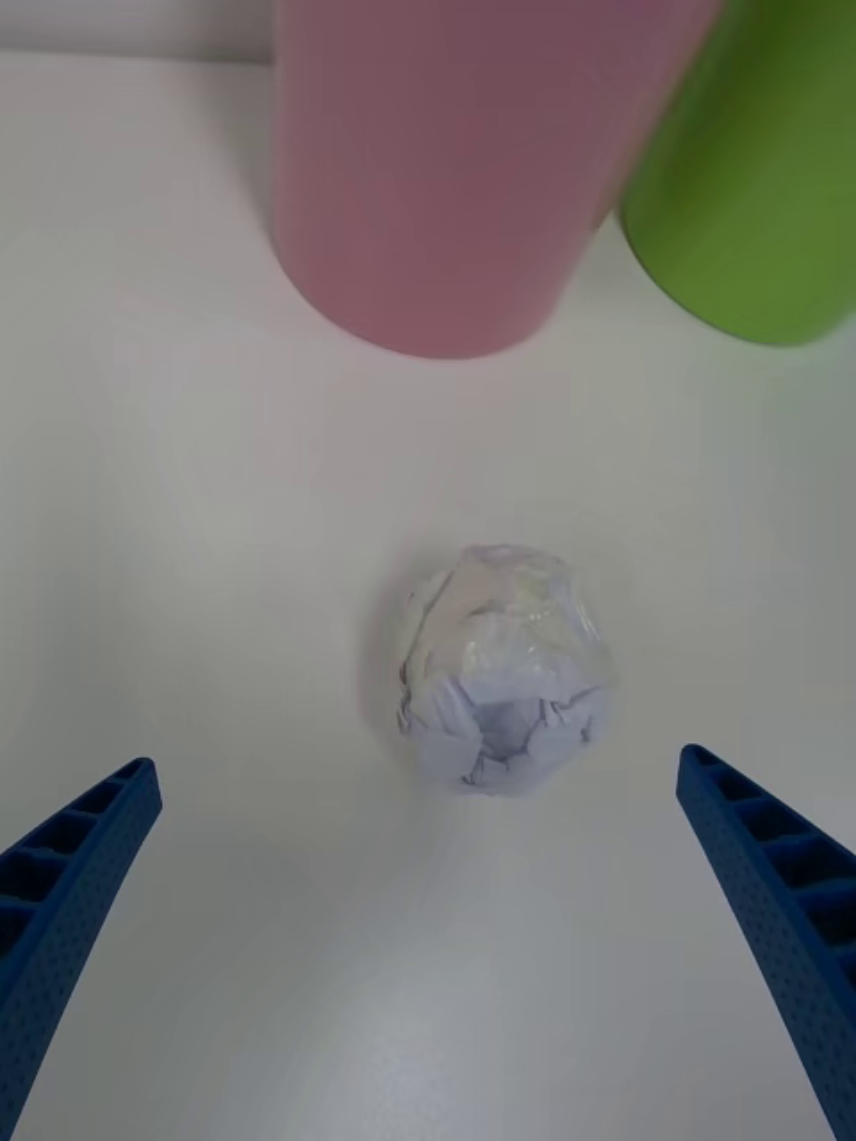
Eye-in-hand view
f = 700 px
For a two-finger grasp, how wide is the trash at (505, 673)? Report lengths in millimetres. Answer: 66 millimetres
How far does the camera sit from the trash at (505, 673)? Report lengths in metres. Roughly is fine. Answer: 0.20 metres
